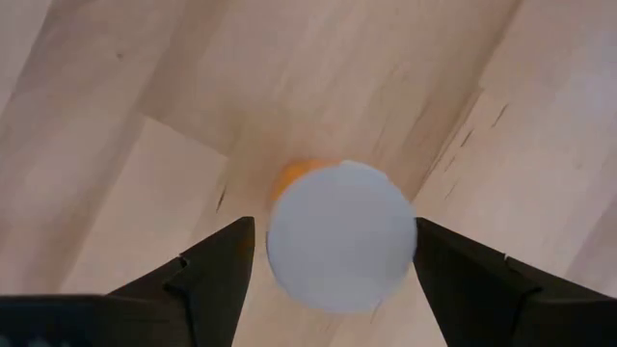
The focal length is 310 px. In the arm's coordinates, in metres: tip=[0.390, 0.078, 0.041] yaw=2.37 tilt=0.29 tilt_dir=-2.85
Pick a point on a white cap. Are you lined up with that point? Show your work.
White cap: pixel (341, 234)
Where the gripper would land: (336, 227)
Offset right in the picture ≈ -0.005 m
Offset up in the picture ≈ 0.005 m (measured parallel to the ground, though from here the point appears below the landing spot)
Picture right, in the arm's axes = (cos(yaw), sin(yaw)) = (cos(2.37), sin(2.37)) = (-0.717, 0.697)
Picture up, in the arm's axes = (-sin(yaw), cos(yaw)) = (-0.697, -0.717)
Move = offset right × picture right + offset up × picture up = -0.005 × (-0.717, 0.697) + 0.005 × (-0.697, -0.717) = (0.000, -0.007) m
Target = tip + move = (0.390, 0.078) + (0.000, -0.007) = (0.390, 0.071) m
Distance to move = √(0.000² + (-0.007)²) = 0.007 m
Lined up (within 0.02 m)? 0.007 < 0.02, so yes
